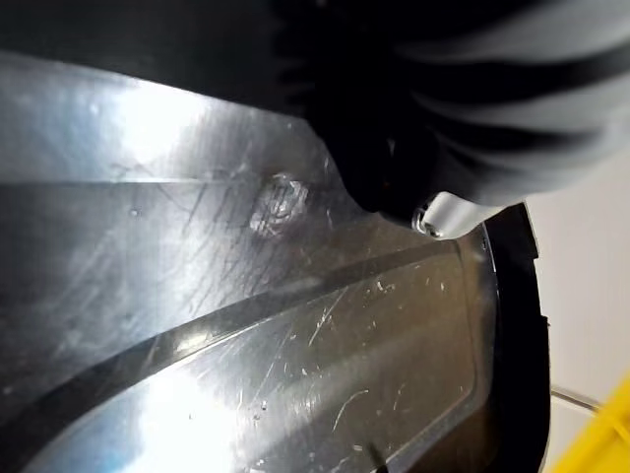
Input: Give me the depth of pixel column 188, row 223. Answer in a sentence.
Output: The camera is separated from pixel column 188, row 223 by 7 centimetres.
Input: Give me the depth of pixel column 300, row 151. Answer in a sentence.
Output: The camera is separated from pixel column 300, row 151 by 8 centimetres.
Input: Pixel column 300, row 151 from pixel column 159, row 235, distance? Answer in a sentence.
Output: A straight line from pixel column 300, row 151 to pixel column 159, row 235 would be 4 centimetres long.
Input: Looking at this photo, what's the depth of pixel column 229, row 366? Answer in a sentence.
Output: The depth of pixel column 229, row 366 is 7 centimetres.
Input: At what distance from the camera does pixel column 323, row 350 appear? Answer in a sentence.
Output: From the viewpoint of this photo, pixel column 323, row 350 is 9 centimetres away.
